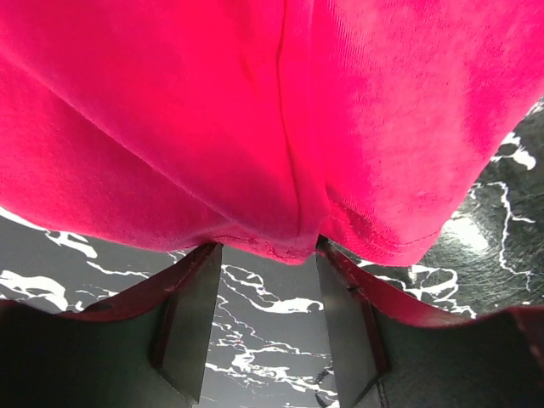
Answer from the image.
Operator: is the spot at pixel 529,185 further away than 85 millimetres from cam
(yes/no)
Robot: Yes.
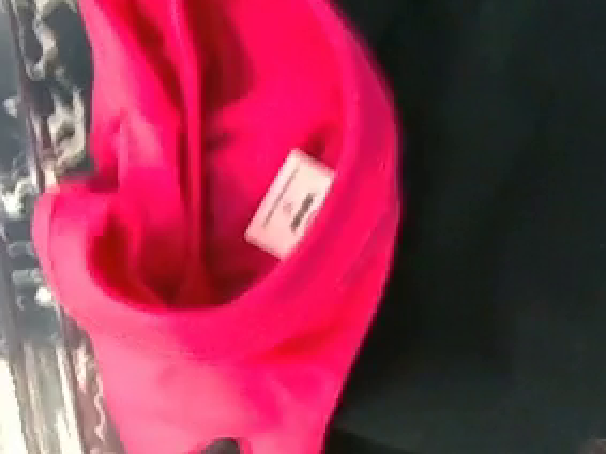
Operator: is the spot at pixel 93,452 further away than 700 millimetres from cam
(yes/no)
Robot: No.
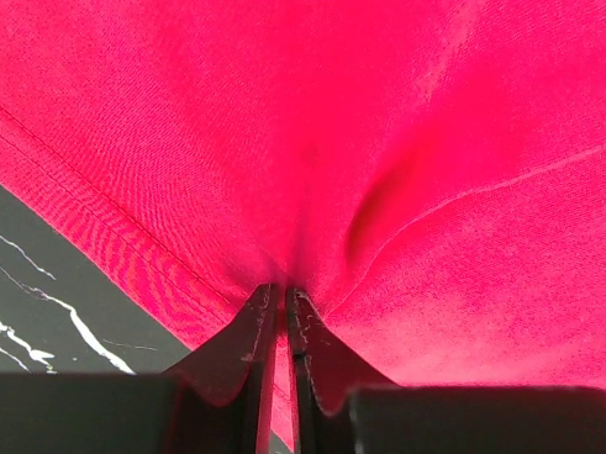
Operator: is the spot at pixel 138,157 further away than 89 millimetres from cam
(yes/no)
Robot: Yes.
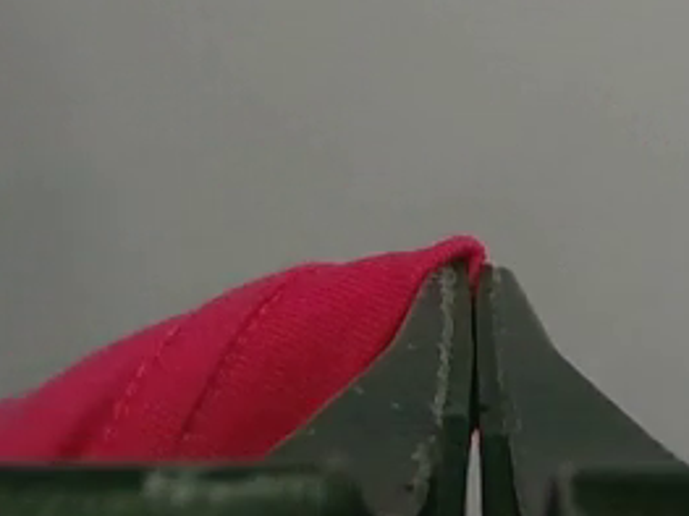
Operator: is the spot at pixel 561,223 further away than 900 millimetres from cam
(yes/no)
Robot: No.
